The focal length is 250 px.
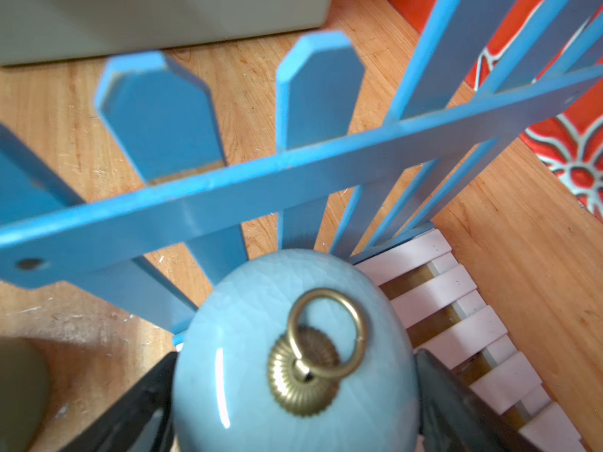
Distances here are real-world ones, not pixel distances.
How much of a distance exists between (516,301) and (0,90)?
0.532m

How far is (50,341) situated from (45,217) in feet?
0.583

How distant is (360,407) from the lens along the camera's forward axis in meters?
0.072

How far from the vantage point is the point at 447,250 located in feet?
0.681

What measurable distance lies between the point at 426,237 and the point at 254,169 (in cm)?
18.5

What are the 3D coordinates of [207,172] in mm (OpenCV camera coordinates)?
(-25, -13, 67)

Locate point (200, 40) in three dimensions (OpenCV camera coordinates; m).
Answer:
(-0.129, -0.221, 0.315)

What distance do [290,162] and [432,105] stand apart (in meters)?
0.050

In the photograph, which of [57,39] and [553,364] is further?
[57,39]

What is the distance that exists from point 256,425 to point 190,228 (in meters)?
0.053

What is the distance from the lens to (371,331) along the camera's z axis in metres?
0.083

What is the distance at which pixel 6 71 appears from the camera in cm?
26.8

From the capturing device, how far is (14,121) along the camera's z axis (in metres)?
0.242

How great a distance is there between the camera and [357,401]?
72 millimetres

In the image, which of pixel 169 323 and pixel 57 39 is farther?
pixel 57 39

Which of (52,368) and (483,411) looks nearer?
(483,411)

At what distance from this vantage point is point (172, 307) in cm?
12.4

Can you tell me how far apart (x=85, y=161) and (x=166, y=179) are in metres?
0.241

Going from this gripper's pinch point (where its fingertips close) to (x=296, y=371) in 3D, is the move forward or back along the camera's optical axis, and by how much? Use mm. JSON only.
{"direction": "back", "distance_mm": 26}

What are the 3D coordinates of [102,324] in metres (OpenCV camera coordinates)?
(-0.141, 0.065, 0.177)

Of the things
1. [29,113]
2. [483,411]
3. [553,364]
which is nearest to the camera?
[483,411]

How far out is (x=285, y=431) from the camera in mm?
67

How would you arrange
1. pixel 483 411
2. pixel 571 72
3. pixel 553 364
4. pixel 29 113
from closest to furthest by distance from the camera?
1. pixel 483 411
2. pixel 571 72
3. pixel 553 364
4. pixel 29 113

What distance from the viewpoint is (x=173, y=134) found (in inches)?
2.25

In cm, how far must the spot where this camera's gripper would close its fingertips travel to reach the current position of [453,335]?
13.8

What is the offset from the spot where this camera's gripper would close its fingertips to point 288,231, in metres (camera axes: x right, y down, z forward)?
(-0.005, -0.047, 0.011)

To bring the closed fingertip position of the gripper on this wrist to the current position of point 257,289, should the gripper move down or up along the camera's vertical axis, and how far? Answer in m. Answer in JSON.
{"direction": "up", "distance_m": 0.029}
